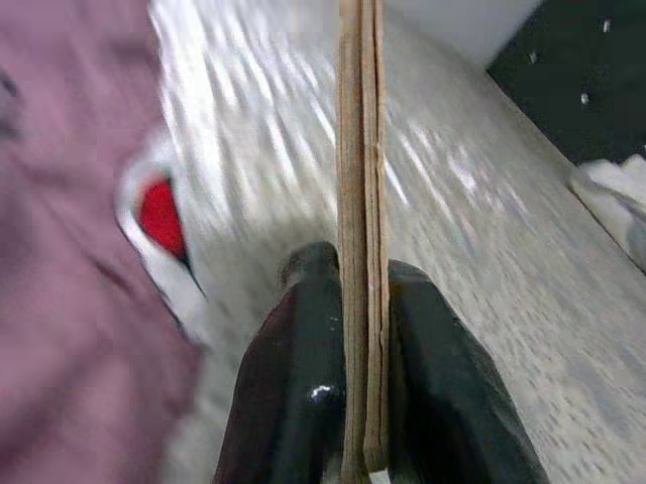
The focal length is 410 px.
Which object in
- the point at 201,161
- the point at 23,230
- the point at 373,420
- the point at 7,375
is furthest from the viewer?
the point at 201,161

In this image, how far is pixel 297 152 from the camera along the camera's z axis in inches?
14.48

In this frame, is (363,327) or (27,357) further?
(27,357)

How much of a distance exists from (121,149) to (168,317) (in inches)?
3.86

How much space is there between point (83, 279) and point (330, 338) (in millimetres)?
135

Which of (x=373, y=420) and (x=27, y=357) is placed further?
(x=27, y=357)

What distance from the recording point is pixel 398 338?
6.6 centimetres

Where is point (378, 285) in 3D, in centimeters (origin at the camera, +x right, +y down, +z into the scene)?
(0.9, 0.8, 7.1)

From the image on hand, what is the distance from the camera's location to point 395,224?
37.4cm

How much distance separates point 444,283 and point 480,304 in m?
0.04

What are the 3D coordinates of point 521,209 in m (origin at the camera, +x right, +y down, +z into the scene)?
(0.285, -0.045, 0.595)

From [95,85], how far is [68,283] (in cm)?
13.6

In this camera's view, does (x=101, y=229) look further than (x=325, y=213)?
No

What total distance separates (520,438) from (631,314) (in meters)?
0.64

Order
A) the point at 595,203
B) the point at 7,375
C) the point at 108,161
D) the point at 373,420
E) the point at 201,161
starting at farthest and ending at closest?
the point at 595,203 → the point at 201,161 → the point at 108,161 → the point at 7,375 → the point at 373,420

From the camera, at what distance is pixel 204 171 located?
285mm

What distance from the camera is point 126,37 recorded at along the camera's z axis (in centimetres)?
28.1

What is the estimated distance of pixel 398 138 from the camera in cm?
51.8

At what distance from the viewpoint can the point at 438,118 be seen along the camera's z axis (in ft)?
2.21

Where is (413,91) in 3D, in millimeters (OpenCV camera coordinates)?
(151, -258, 707)

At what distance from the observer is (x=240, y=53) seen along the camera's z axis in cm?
44.1

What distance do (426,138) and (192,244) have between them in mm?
441

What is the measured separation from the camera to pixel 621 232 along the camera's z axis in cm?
85.8
